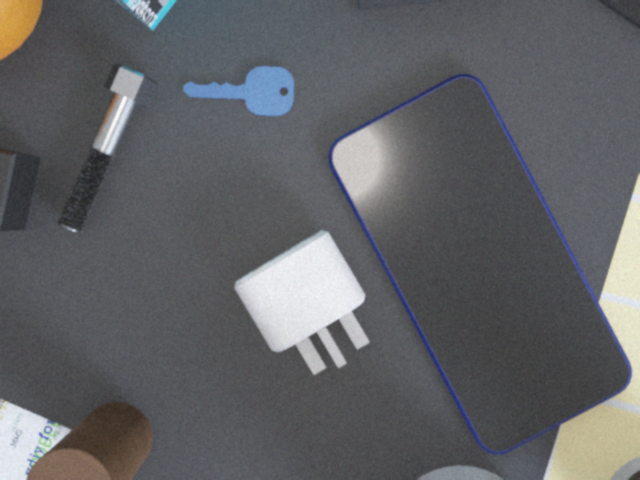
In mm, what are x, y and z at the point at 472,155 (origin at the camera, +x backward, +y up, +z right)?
(-433, 37, 66)

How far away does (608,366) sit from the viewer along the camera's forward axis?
436mm

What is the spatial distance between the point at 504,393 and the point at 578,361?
0.115 feet

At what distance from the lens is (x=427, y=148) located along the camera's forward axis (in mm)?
433

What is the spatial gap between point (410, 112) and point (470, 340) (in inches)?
4.05

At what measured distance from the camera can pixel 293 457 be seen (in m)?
0.45

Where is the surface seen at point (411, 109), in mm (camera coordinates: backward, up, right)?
(-433, 57, 40)

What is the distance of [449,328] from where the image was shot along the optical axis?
0.44 metres

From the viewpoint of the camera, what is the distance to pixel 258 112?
438 millimetres

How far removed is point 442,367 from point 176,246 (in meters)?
0.13

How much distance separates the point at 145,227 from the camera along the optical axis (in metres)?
0.44

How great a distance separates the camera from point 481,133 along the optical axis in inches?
17.04

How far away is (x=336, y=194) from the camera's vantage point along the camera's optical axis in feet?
1.45

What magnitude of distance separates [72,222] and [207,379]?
0.299 ft
